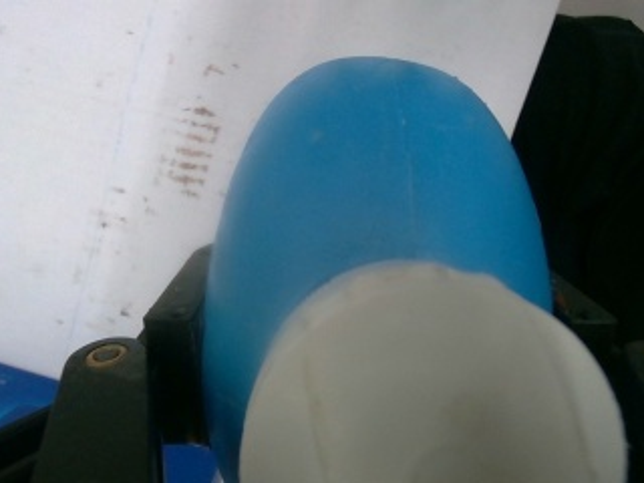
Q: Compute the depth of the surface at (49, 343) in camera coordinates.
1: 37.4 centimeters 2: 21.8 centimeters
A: 1
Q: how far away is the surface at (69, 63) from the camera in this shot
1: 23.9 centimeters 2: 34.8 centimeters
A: 2
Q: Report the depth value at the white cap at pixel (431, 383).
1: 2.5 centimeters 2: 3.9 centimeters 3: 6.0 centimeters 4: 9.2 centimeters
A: 3
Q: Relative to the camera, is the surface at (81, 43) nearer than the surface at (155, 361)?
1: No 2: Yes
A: 1
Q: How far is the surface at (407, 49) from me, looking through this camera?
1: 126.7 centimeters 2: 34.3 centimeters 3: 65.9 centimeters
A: 2
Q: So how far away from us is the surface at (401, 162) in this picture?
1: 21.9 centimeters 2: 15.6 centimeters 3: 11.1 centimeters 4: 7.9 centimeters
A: 4
